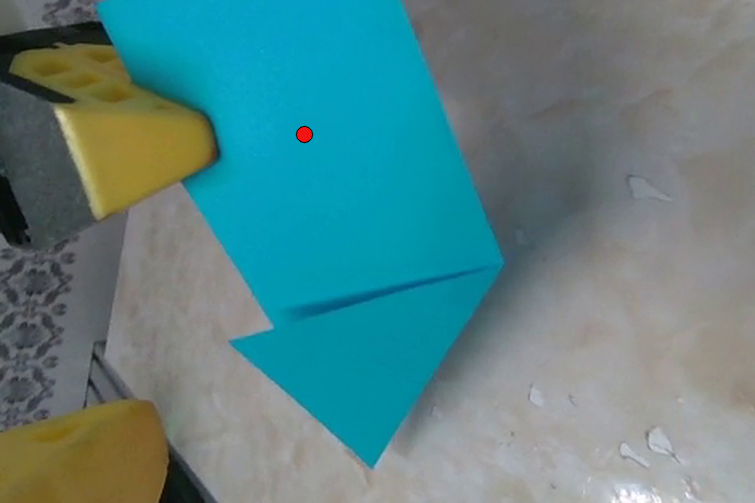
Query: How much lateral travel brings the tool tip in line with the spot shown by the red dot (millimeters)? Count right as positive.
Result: -46
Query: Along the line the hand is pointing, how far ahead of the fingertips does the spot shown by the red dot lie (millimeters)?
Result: 93
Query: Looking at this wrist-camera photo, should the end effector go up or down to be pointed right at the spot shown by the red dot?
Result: up
